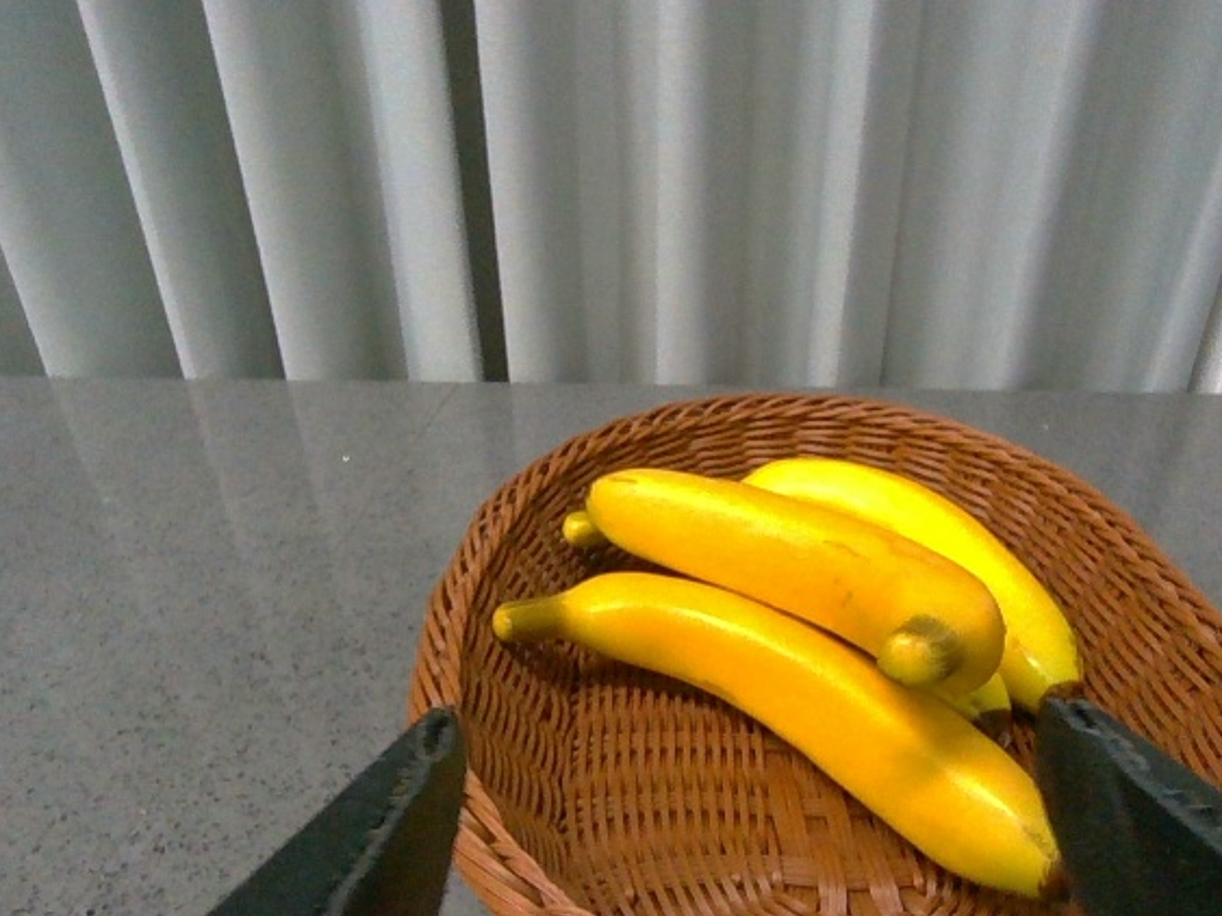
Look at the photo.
Suppose the image is mirrored across its horizontal midline. Is the yellow banana at (804, 558) then left or right of centre?
Answer: right
Swinging the camera right or left: which one points it more at the yellow banana at (804, 558)?
Answer: right
